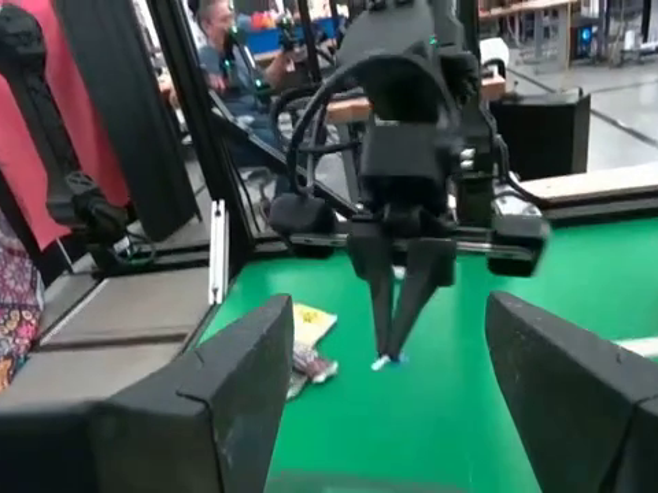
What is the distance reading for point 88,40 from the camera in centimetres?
265.7

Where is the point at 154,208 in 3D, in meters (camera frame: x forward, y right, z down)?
(3.132, -1.212, -0.261)

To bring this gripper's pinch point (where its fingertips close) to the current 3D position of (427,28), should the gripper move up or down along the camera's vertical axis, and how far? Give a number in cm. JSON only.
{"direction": "up", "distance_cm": 15.5}

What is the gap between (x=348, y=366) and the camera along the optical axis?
45.0 cm

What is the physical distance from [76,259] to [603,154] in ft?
11.923

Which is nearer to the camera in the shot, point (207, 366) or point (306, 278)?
point (207, 366)

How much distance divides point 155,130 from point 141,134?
4.12 inches

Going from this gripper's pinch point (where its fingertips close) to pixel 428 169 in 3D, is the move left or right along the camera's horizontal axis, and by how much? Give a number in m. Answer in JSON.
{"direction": "right", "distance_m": 0.043}

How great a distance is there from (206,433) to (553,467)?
0.061 meters

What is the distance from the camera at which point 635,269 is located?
1.604ft

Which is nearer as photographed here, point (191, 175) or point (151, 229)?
point (151, 229)

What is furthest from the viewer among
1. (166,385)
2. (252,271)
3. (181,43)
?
(252,271)

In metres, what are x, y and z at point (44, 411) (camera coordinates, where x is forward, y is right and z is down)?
(0.037, -0.023, 0.013)

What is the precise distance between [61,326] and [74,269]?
31.99 inches

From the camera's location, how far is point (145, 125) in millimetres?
2989

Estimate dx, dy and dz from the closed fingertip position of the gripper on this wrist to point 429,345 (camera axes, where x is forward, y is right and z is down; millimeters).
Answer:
(343, 89, 83)

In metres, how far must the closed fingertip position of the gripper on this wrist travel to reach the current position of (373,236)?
0.187

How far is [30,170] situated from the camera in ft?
8.704

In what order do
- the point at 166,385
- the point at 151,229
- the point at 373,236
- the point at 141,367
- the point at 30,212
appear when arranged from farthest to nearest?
the point at 151,229
the point at 30,212
the point at 141,367
the point at 373,236
the point at 166,385

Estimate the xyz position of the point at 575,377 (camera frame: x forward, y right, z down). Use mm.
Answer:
(70, 40, 21)

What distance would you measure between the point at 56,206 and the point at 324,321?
468mm

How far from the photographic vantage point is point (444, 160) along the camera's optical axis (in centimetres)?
25.7

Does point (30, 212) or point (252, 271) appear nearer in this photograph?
point (252, 271)

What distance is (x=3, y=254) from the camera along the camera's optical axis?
2.458 meters

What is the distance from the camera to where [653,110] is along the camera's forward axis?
330.8 centimetres

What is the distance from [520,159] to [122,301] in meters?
2.375

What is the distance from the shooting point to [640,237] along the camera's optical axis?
54.1 cm
